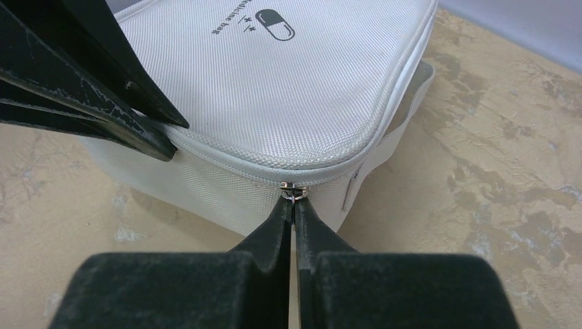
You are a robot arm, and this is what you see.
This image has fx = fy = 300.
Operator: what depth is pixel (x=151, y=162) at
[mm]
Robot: Approximately 176 mm.
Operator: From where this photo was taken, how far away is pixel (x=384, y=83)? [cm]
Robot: The depth is 15.9 cm.
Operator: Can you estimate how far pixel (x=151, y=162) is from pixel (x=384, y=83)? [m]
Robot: Roughly 0.141 m.
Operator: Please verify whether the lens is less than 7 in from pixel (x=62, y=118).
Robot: Yep
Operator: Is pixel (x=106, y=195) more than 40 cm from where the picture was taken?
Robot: Nope
